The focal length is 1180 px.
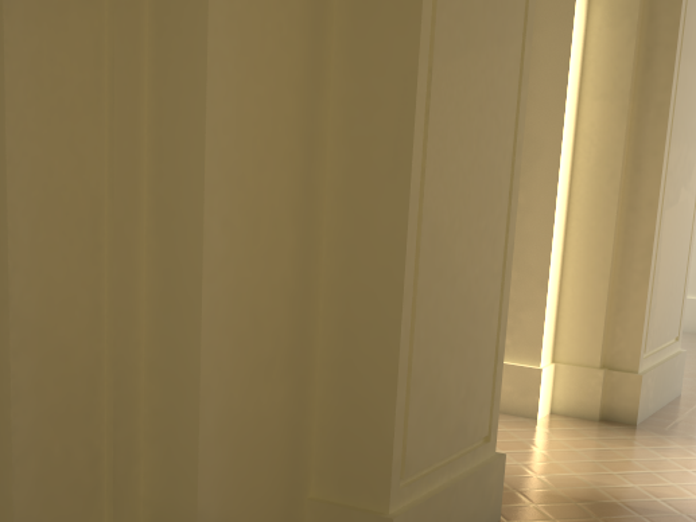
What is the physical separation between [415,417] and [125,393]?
1.56 metres

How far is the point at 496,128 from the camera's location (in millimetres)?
6396

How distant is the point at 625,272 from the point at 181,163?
5.58 meters

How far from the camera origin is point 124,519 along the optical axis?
512 cm

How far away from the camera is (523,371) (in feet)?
31.8

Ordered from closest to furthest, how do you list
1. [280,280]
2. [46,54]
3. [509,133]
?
[46,54] → [280,280] → [509,133]

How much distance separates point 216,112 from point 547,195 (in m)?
5.06

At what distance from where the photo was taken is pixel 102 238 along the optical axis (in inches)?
193

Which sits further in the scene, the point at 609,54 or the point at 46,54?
the point at 609,54

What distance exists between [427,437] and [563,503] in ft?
5.88

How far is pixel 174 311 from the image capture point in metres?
5.05

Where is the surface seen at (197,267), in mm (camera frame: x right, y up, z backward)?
(-630, -30, -4972)

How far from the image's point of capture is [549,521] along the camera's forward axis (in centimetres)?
706

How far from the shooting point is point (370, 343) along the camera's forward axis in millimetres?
5731

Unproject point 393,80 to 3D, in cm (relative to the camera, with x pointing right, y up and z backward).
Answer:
(21, 81, -557)

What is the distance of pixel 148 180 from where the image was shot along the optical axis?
506cm

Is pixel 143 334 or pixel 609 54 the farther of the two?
pixel 609 54

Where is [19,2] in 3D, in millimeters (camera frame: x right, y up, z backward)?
(-1180, 917, -4414)

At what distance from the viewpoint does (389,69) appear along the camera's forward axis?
18.3 ft

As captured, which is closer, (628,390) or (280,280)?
(280,280)

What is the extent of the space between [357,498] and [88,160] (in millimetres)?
2178

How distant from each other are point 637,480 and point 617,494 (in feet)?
1.32

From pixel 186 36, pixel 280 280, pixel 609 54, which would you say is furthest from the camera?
pixel 609 54
